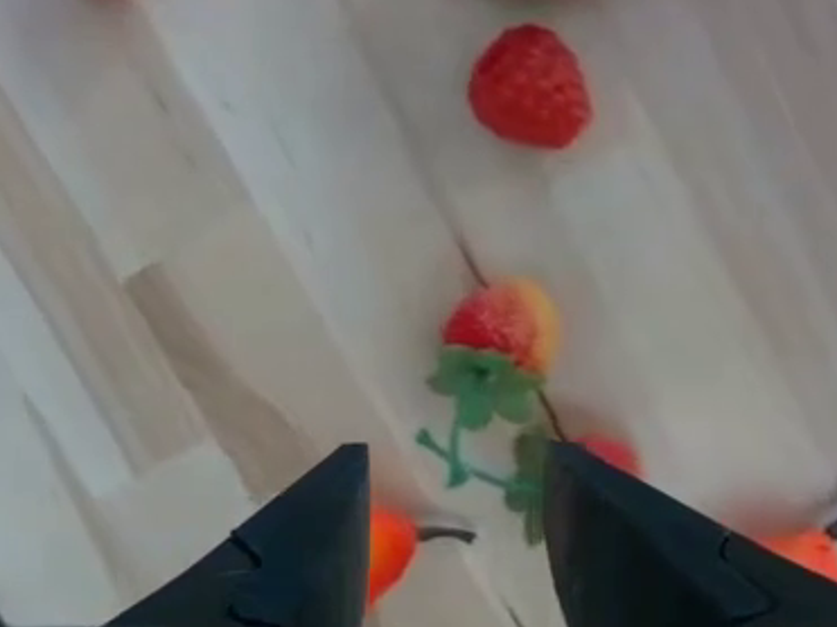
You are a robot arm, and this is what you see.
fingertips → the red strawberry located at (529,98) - 3.3in
